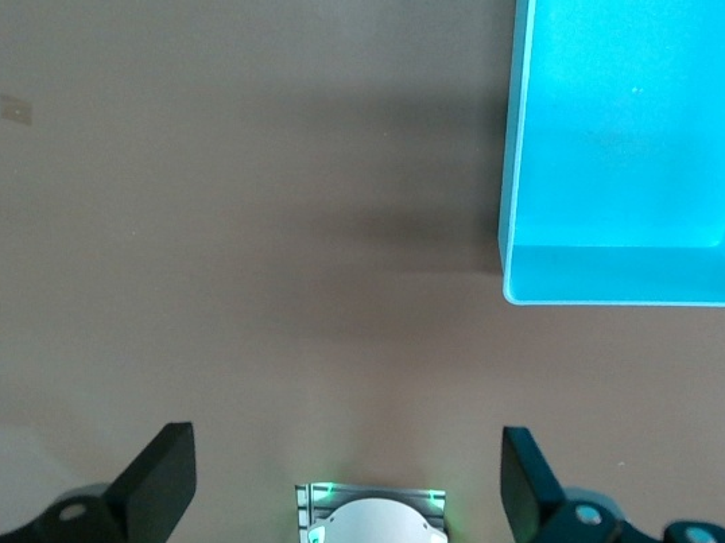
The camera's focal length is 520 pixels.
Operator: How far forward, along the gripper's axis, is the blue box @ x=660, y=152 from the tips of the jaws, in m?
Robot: Approx. 0.323 m
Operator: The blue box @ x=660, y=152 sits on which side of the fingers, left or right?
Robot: Right
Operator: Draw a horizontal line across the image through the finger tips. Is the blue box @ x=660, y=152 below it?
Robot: No
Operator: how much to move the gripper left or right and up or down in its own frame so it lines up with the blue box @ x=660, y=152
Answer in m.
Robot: 0.264 m to the right and 0.112 m up
